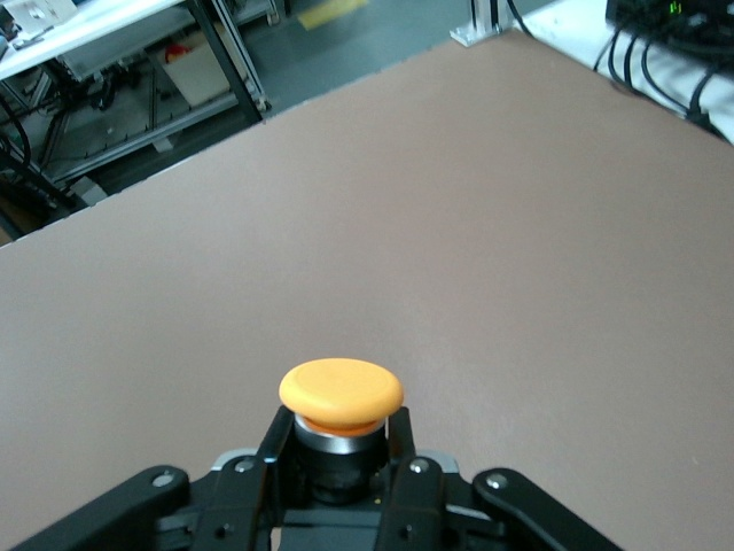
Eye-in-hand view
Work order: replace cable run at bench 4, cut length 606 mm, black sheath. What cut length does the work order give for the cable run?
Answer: 606 mm
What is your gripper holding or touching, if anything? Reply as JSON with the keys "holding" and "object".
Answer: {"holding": true, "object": "push button with a yellow-orange mushroom-shaped cap"}
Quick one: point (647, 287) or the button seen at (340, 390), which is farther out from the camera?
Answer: point (647, 287)
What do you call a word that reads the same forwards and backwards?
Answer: A palindrome
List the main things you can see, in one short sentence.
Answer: I can see a black gripper, a push button with a yellow-orange cap, a tan tabletop, black cables, a metal-framed table and a grey floor with a yellow mark.
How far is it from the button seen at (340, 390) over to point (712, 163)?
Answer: 0.397 m
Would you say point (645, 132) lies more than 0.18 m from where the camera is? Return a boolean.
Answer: true
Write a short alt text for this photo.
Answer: A robot's wrist camera looks past its black gripper toward a plain tan tabletop, with workshop equipment in the background.
